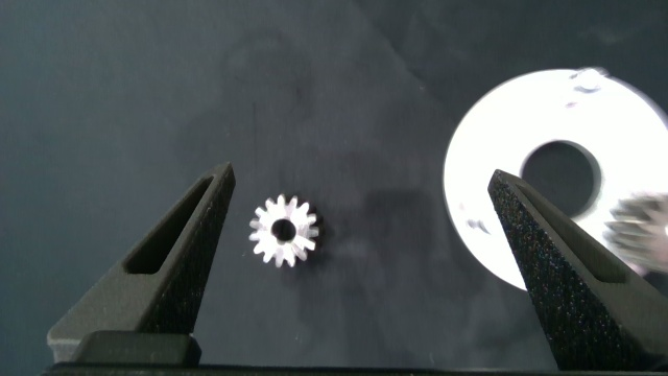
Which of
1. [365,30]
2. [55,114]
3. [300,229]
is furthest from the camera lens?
[55,114]

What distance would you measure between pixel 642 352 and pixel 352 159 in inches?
6.86

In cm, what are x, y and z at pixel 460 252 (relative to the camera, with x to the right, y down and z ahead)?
(8.1, 4.1, 21.6)

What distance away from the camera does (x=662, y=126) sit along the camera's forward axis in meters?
0.195

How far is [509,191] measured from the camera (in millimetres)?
110

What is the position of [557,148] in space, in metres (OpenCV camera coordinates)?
(0.140, -0.024, 0.209)

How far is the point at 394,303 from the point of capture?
21.9 cm

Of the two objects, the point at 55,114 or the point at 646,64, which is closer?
the point at 646,64

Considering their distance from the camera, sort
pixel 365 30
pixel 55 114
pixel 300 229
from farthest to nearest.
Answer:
pixel 55 114, pixel 365 30, pixel 300 229

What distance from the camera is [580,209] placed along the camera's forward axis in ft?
0.677

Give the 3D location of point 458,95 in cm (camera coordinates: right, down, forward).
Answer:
(8.1, -5.9, 21.8)

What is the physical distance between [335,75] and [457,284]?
0.158 meters

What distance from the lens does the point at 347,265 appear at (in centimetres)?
22.3

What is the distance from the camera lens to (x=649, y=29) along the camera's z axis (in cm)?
20.9

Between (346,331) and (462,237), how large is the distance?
0.097m

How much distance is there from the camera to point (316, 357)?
0.732 ft

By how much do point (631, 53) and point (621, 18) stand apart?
2.4 cm

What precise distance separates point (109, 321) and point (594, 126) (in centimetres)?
24.8

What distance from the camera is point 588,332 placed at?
75mm

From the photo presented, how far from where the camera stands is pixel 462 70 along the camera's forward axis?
218 millimetres

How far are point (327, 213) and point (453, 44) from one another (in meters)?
0.138

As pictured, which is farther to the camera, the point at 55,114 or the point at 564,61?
the point at 55,114
